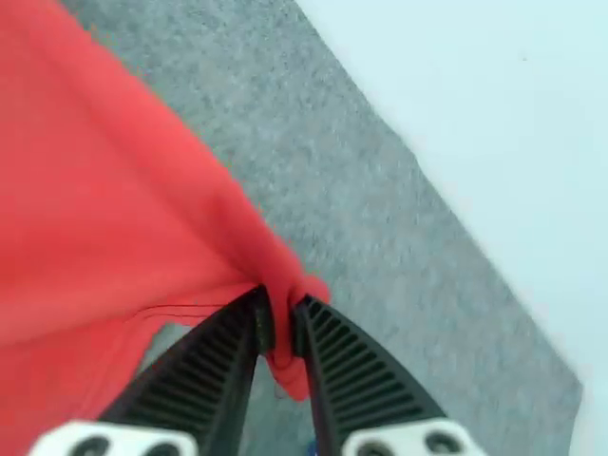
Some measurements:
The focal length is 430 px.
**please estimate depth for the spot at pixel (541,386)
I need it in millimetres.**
around 476 millimetres

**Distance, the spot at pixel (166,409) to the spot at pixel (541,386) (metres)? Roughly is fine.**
around 0.50 metres

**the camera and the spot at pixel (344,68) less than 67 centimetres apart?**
yes

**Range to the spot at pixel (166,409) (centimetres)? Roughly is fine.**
around 8 centimetres

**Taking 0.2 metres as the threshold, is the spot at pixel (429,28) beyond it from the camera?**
yes

